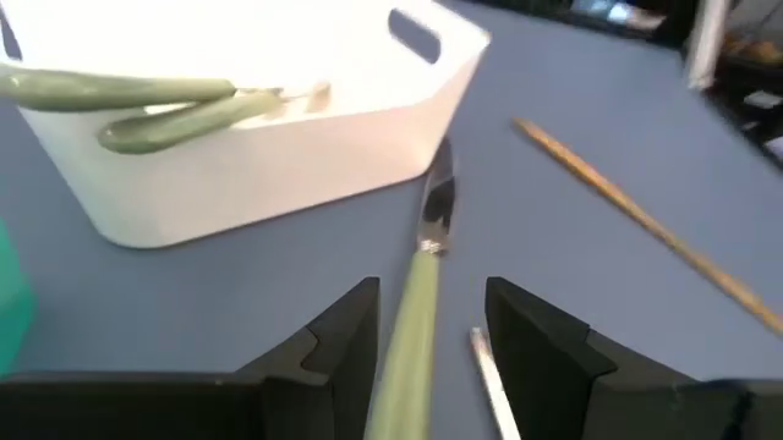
Operator: If an editor dragged the two together until they overlapped, respecting occlusion by depth, which of the light green handle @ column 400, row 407 or the blade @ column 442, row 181 would stay fully visible?
Robot: the light green handle
Operator: In pixel coordinates with the origin at the top-left and y increasing downward, which has the larger y value: the blade or the light green handle?
Robot: the light green handle
Operator: Towing the blade and the light green handle away from the lens together, is the blade the trailing one?
Robot: no
Operator: Reading the image line by line, starting at the top like a page of text, which of the blade or the light green handle comes later?
Robot: the light green handle
